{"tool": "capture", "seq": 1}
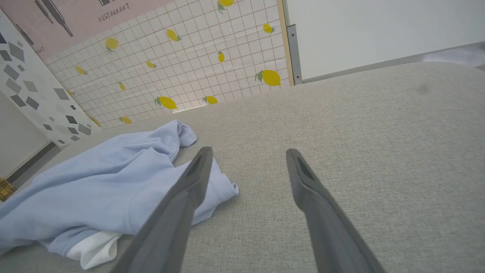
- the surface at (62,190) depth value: 9.7 inches
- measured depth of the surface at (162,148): 11.6 inches
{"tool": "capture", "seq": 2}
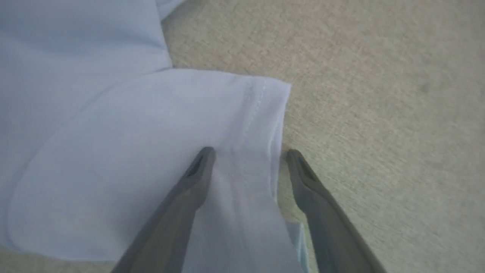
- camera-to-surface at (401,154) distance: 4.6 inches
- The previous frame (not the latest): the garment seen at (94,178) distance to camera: 10.2 inches
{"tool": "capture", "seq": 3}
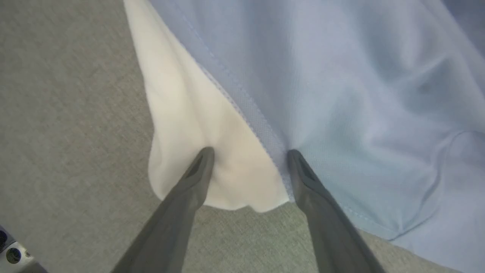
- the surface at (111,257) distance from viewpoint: 3.6 inches
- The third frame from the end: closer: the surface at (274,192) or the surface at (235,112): the surface at (274,192)
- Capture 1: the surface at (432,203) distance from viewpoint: 6.4 inches
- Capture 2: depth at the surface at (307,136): 4.1 inches
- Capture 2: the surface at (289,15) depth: 4.2 inches
